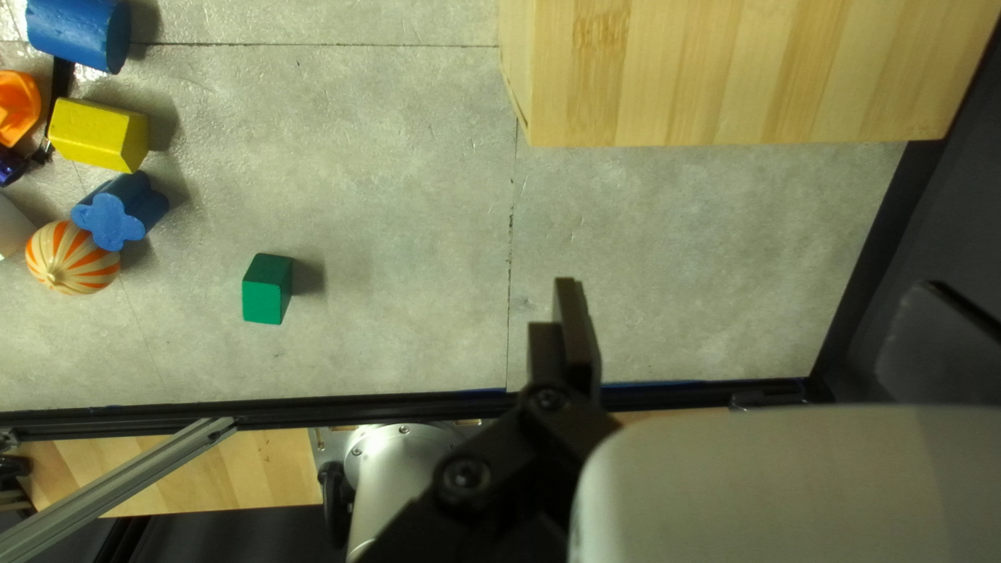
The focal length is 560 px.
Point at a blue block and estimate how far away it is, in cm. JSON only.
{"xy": [78, 28], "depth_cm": 31.0}
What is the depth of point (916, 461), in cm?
7.2
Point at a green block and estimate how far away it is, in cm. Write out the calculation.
Location: (269, 272)
Edges: (263, 322), (270, 255)
Size in the image = √((270 − 263)² + (322 − 255)²) = 67 px
Real size ≈ 5.2 cm
Distance = focal length × real size / size in the image = 560 × 5.2 / 67 = 43.5 cm
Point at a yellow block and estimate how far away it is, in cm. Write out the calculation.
Location: (99, 133)
Edges: (92, 164), (106, 106)
Size in the image = √((106 − 92)² + (164 − 106)²) = 60 px
Real size ≈ 3.8 cm
Distance = focal length × real size / size in the image = 560 × 3.8 / 60 = 35.5 cm
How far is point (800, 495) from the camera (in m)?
0.068
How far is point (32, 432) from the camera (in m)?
0.485
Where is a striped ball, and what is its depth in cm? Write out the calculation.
Location: (71, 265)
Edges: (50, 288), (90, 233)
Size in the image = √((90 − 50)² + (288 − 233)²) = 68 px
Real size ≈ 4.5 cm
Distance = focal length × real size / size in the image = 560 × 4.5 / 68 = 37.1 cm
